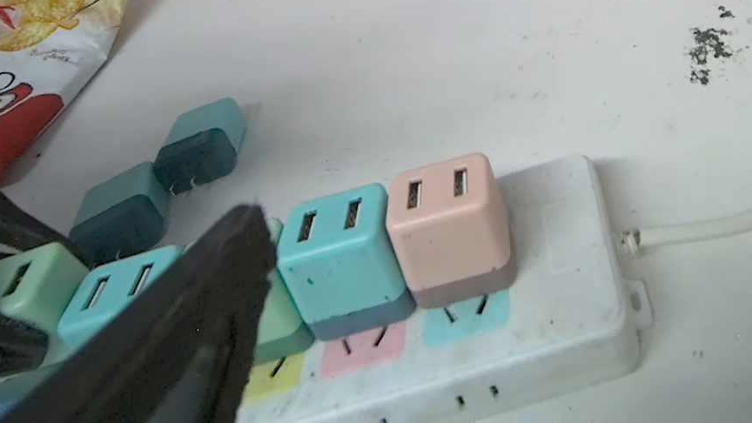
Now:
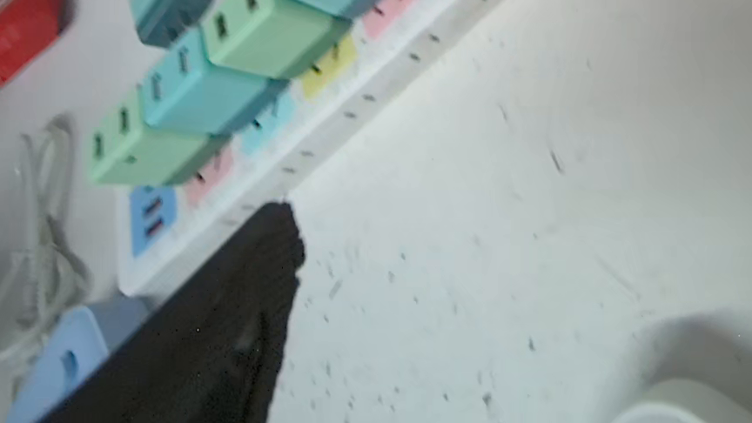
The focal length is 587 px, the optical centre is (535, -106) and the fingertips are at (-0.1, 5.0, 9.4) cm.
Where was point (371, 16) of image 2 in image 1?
[335, 348]
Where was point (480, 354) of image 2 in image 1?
out of view
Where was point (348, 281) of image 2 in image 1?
out of view
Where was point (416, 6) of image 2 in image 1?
[388, 367]
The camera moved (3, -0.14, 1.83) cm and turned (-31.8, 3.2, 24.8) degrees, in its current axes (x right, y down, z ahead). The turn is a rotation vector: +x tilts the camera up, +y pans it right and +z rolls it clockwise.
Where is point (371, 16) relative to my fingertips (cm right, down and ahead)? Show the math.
In image 1: (335, 348)
Lens distortion: small, but non-square pixels can throw off triangulation
Depth ≈ 27.0 cm
Right of the camera ≈ -7.6 cm
Down from the camera ≈ 5.3 cm
From the fingertips = (right, down, depth) − fingertips = (-7.6, 5.3, 27.0) − (-0.1, 5.0, 9.4) = (-7.5, 0.3, 17.6) cm
Between the fingers? no
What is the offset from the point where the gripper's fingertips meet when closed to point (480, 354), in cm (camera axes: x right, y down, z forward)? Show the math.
In image 1: out of view, so can't triangulate
Depth ≈ 22.2 cm
Right of the camera ≈ -2.1 cm
Down from the camera ≈ 16.3 cm
From the fingertips = (right, down, depth) − fingertips = (-2.1, 16.3, 22.2) − (-0.1, 5.0, 9.4) = (-2.0, 11.3, 12.8) cm
Between the fingers? no
